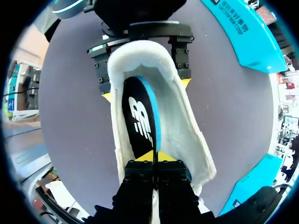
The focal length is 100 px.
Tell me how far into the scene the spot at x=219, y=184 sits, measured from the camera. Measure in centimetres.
20.1cm
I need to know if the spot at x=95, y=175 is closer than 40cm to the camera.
Yes
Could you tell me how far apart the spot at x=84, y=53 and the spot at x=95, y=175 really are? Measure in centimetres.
29.0cm
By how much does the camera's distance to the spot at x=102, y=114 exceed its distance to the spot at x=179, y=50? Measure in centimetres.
5.9cm
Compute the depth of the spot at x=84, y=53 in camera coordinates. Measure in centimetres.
14.9cm
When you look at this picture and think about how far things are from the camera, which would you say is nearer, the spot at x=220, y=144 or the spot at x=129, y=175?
The spot at x=129, y=175
